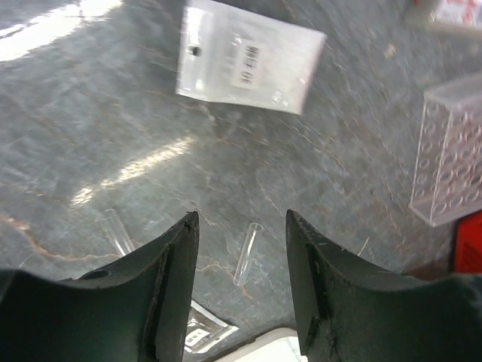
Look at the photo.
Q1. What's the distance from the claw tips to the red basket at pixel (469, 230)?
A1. 13.3 inches

